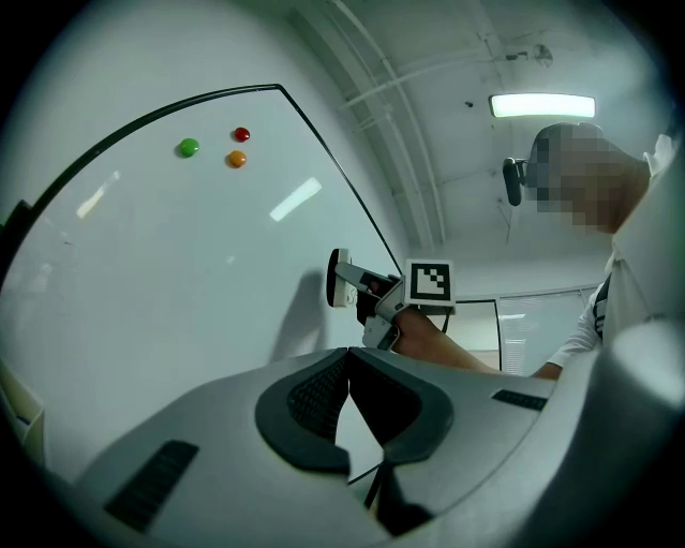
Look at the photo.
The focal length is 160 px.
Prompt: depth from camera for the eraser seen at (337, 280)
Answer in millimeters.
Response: Looks like 275 millimeters.

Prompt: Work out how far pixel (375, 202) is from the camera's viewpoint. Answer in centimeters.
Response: It's about 162.5 centimeters away.

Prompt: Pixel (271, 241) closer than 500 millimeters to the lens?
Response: Yes

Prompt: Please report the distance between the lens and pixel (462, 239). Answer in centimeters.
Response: The camera is 238.5 centimeters from pixel (462, 239).

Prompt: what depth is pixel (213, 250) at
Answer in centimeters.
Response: Roughly 18.6 centimeters.

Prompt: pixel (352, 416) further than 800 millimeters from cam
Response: No

